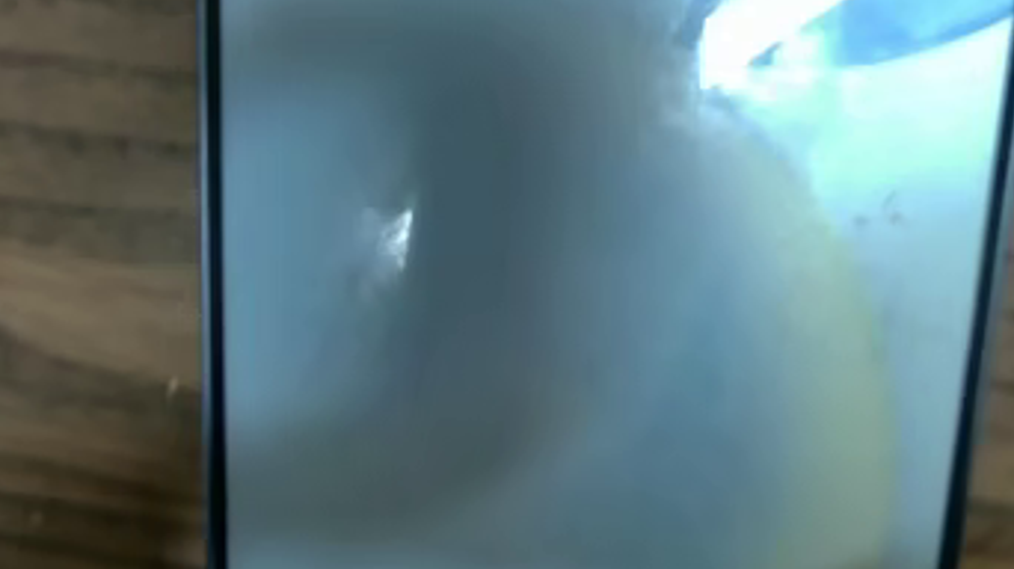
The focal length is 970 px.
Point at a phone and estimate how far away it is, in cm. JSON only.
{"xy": [618, 37], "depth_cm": 9.2}
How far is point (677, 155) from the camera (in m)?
0.094
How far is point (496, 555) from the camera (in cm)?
10.2
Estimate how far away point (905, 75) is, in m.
0.094
